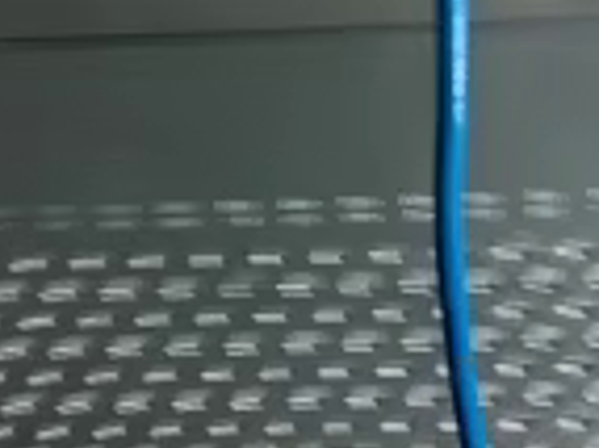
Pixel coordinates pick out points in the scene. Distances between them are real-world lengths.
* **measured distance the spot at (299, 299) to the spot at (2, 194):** 0.102 m
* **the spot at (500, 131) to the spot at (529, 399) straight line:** 0.090 m
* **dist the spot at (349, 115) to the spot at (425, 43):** 0.033 m
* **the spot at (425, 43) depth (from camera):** 0.395 m
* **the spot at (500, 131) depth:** 0.395 m
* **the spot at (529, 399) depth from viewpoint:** 0.412 m
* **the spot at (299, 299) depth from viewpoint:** 0.422 m
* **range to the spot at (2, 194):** 0.437 m
